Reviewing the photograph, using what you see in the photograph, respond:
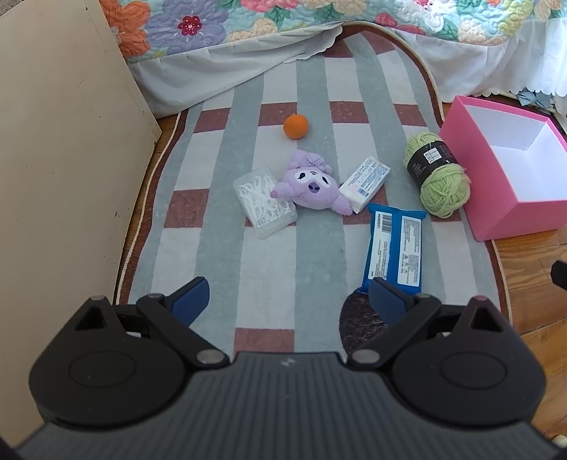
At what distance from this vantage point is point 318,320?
29.3 centimetres

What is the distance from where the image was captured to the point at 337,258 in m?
0.329

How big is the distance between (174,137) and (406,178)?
1.413ft

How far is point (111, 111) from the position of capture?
0.323 metres

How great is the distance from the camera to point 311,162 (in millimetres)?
363

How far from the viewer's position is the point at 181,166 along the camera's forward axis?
0.431 m

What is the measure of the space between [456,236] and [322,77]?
0.410 metres

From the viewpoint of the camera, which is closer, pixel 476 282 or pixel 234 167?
pixel 476 282

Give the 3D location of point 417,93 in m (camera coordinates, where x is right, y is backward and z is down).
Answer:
(0.275, -0.464, -0.263)

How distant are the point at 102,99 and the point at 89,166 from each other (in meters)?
0.107

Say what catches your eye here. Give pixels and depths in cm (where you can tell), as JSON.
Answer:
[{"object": "white tissue pack", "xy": [365, 182], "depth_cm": 35.6}, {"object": "green yarn ball", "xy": [437, 173], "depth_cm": 29.9}, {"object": "beige cabinet panel", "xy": [60, 159]}, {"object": "purple plush toy", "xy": [312, 184], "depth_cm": 33.9}, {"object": "blue wipes pack", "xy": [395, 247], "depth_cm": 30.5}, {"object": "striped rug", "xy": [276, 268], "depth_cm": 32.9}]

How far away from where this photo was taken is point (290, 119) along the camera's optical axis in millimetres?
413

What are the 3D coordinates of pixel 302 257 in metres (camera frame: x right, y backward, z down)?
(0.020, -0.334, 0.050)

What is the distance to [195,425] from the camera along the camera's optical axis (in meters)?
0.037

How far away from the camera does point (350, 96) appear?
0.486m

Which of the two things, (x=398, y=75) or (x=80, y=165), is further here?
(x=398, y=75)

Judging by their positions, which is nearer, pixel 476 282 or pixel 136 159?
pixel 476 282

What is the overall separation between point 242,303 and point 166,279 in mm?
115
